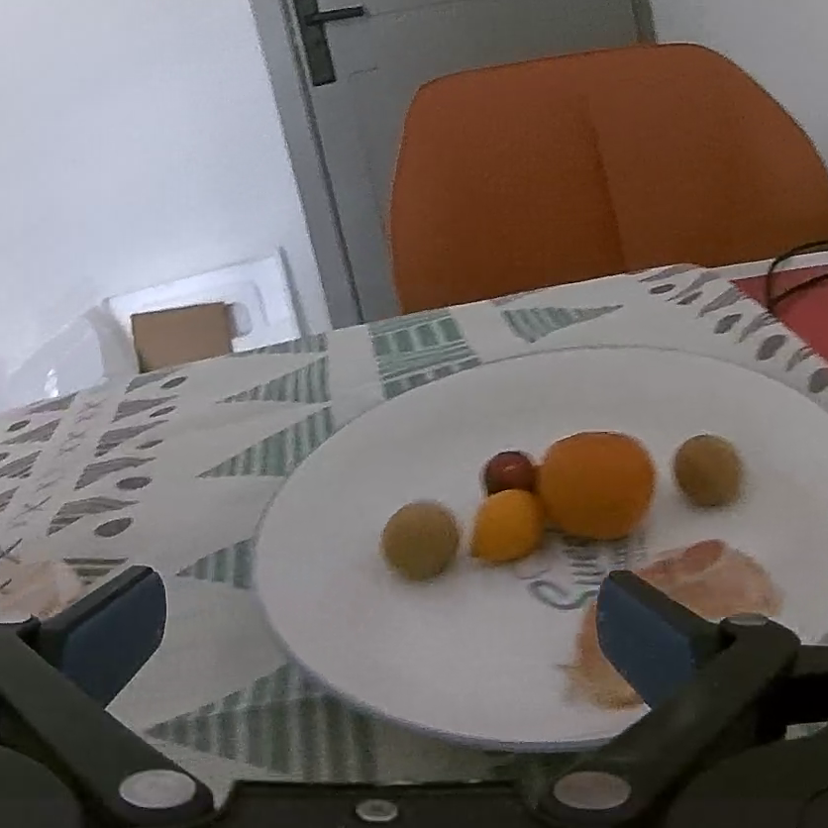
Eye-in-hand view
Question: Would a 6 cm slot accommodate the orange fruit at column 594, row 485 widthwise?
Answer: yes

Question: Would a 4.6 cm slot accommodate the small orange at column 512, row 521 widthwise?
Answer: yes

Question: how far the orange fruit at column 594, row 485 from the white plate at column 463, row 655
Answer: 7.2 cm

